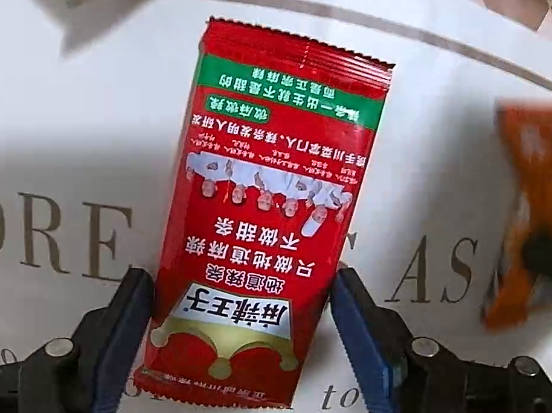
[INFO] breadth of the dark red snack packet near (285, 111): 0.051 m
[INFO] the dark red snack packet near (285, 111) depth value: 0.101 m
